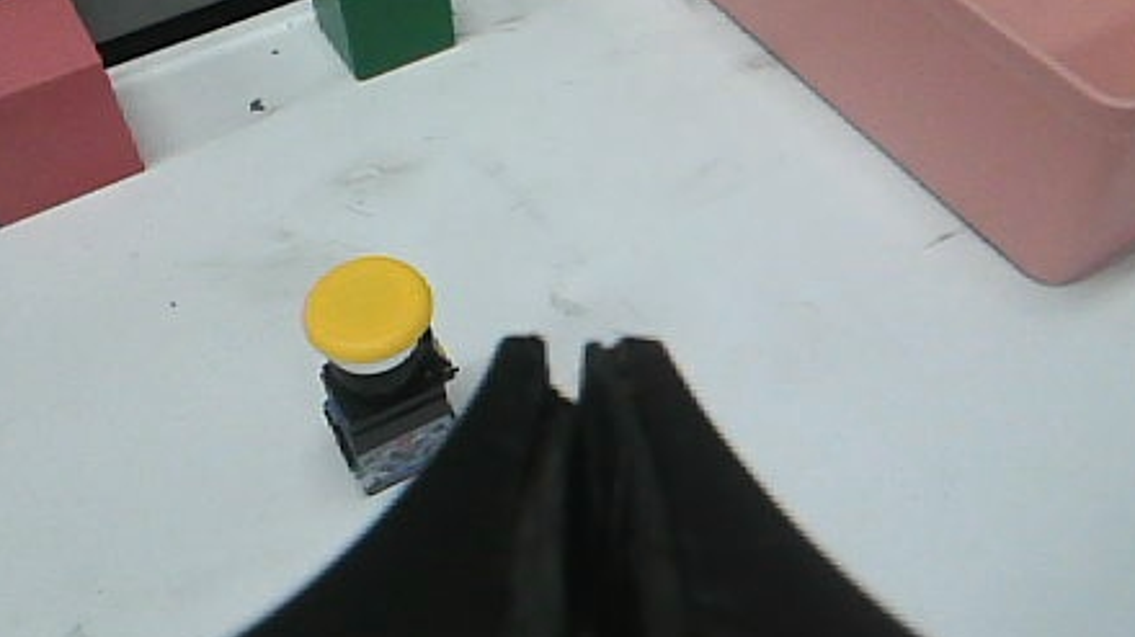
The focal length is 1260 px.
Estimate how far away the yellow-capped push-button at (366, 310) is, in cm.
36.7
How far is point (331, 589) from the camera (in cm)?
7.5
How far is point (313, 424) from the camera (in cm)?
43.3
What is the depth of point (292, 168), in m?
0.520
